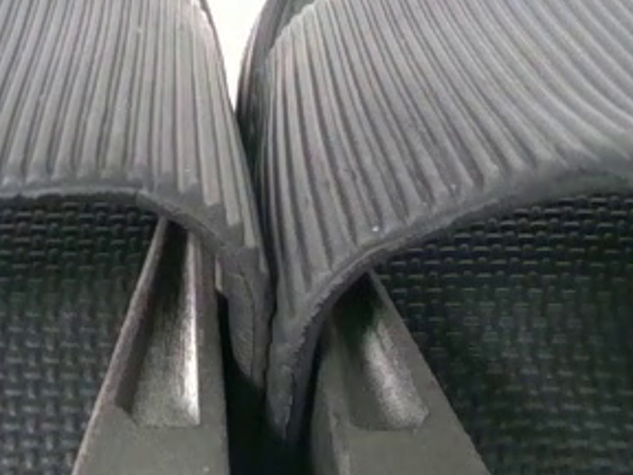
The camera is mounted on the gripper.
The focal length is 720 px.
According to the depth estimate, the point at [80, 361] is 114mm from the camera.
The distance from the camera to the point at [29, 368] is 114mm.
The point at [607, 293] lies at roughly 134mm from the camera.
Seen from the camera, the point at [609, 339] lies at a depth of 132mm.
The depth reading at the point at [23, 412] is 109mm.
